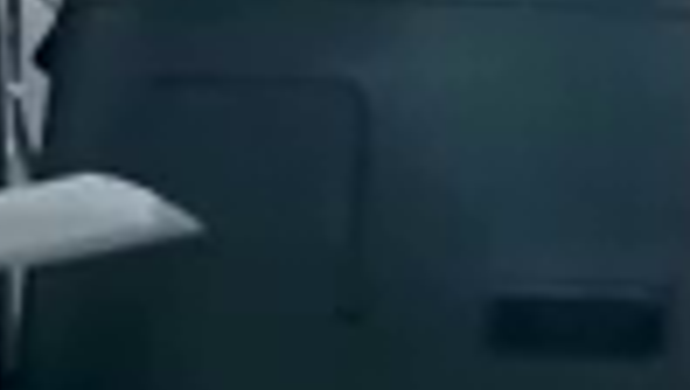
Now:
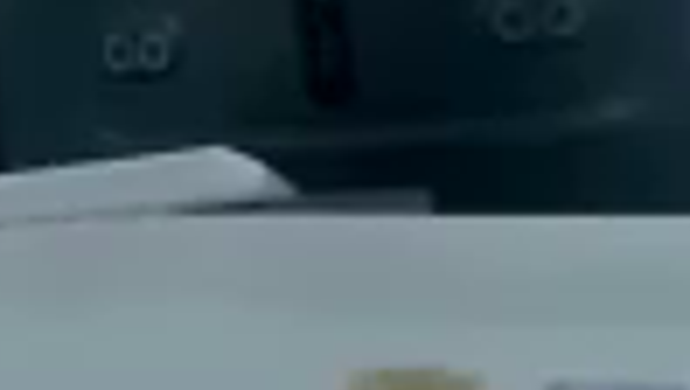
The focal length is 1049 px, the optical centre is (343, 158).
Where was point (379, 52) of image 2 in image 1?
out of view
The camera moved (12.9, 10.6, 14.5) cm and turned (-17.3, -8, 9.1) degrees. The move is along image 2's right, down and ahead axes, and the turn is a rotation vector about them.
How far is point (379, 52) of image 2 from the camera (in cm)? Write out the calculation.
In image 1: out of view, so can't triangulate
Depth by eye ≈ 55.6 cm
